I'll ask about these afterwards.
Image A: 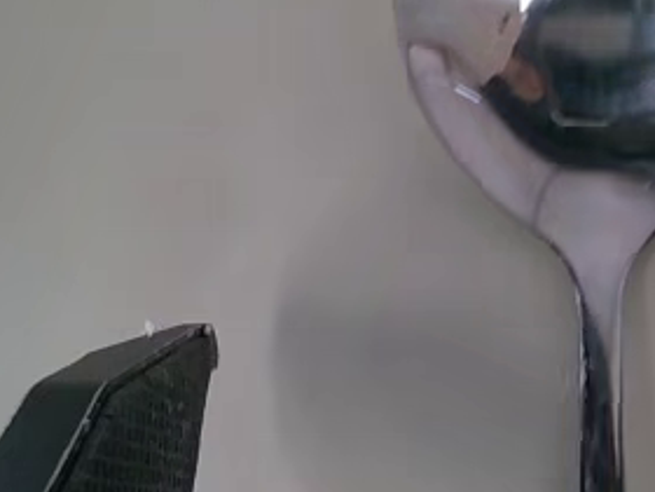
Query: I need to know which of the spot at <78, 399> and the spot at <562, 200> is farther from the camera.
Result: The spot at <562, 200>, I'd say.
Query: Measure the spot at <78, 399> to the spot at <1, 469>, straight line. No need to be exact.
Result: Somewhere around 1 centimetre.
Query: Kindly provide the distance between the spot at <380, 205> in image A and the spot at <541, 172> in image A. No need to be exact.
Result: The distance is about 2 centimetres.
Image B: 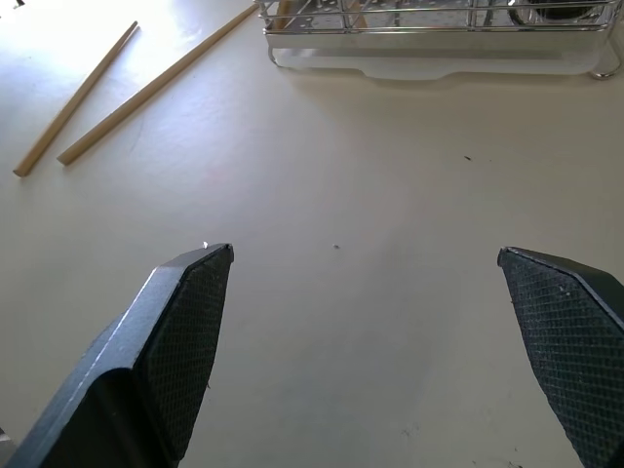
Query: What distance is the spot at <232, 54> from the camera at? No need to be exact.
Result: It's roughly 33 centimetres from the lens.
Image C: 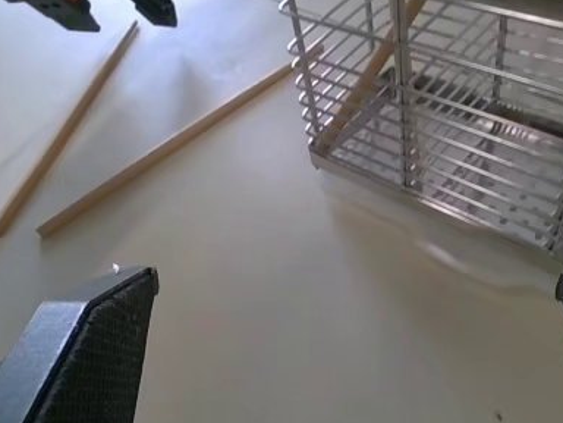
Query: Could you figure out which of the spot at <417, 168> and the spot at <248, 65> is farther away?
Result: The spot at <248, 65> sits farther back.
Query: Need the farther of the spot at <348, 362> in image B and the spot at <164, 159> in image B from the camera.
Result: The spot at <164, 159> in image B, I'd say.
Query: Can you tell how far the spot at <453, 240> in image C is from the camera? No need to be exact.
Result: Maybe 30 centimetres.
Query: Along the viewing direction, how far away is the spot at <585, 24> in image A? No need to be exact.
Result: 10 centimetres from the camera.
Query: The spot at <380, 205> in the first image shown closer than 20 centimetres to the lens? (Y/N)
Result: Y.
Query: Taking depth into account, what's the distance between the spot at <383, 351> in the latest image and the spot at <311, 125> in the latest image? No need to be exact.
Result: Around 13 centimetres, point to point.
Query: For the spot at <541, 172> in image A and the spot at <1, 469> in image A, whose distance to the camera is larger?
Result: The spot at <541, 172> in image A is farther.
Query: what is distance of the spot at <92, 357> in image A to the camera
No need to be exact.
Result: The spot at <92, 357> in image A sits about 9 centimetres away.
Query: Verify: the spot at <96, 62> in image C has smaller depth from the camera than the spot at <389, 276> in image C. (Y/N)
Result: N.
